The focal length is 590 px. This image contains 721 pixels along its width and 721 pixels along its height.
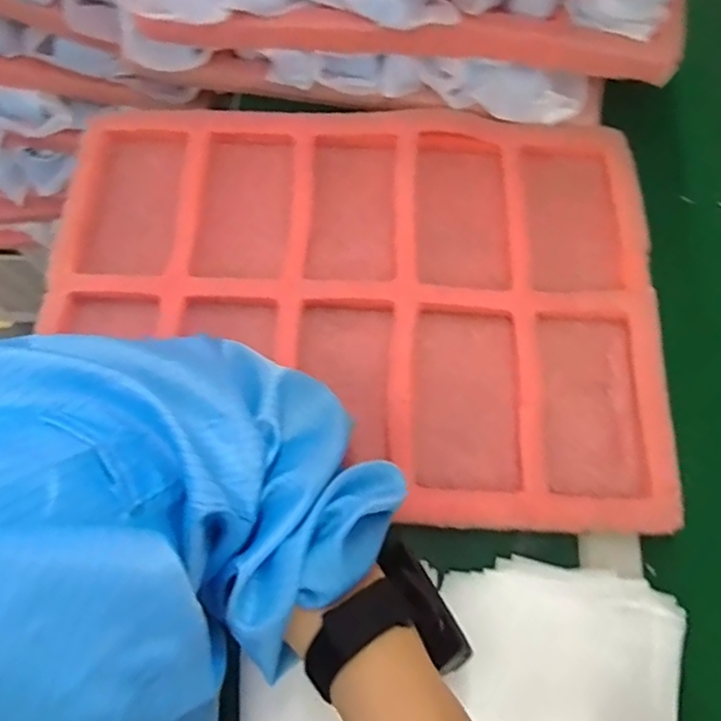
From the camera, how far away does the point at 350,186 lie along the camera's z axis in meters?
0.473

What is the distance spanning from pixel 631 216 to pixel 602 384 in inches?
5.74

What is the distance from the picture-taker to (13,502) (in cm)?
19.7

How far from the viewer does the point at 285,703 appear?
0.401 metres

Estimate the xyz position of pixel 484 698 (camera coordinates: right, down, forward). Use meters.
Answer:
(0.074, 0.200, 0.372)

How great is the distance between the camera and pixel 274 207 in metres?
0.480

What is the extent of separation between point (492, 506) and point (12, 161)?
663mm

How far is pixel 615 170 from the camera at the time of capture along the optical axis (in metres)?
0.487

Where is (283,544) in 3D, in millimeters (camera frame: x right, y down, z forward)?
(-38, 88, 297)

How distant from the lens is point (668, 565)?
46.2 centimetres

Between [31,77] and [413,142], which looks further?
[31,77]

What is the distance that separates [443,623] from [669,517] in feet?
0.602

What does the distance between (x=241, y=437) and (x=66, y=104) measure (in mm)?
487

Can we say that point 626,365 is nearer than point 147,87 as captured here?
Yes

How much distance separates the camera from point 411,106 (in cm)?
48.9

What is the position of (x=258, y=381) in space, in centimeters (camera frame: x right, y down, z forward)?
(-6.0, 1.1, 34.8)

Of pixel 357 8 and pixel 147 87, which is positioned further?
pixel 147 87

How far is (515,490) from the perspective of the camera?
0.420m

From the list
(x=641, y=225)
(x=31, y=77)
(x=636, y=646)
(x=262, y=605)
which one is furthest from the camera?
(x=31, y=77)

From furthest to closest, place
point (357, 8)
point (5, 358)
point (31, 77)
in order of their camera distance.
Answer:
1. point (31, 77)
2. point (357, 8)
3. point (5, 358)

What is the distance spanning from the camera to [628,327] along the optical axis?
449mm

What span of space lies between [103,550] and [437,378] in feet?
0.980

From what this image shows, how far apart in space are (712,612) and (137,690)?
1.333 ft
